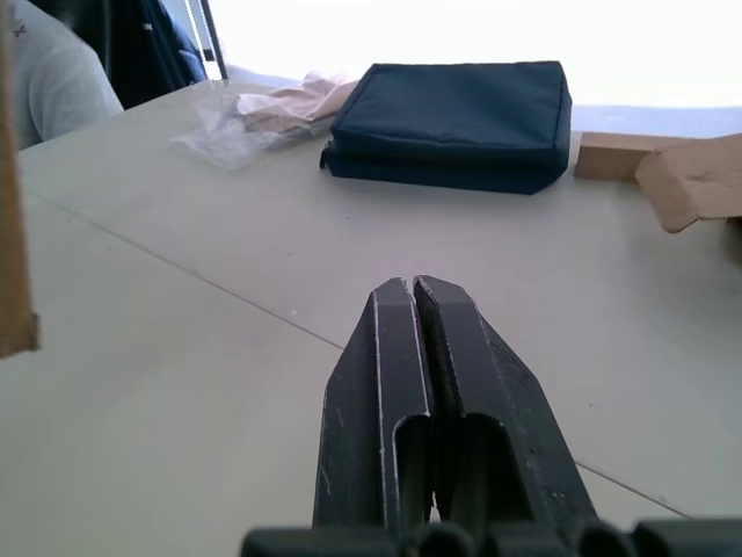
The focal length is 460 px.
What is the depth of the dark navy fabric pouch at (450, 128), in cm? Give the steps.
Actual span ≈ 23.1 cm
Endpoints: (332, 128), (570, 128)
Span in the image = 570 - 332 = 238 px
Distance from the camera = focal length · actual span / span in the image = 460 · 23.1 / 238 = 44.6 cm
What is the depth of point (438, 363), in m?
0.068
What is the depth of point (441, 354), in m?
0.069
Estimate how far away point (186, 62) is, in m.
0.972
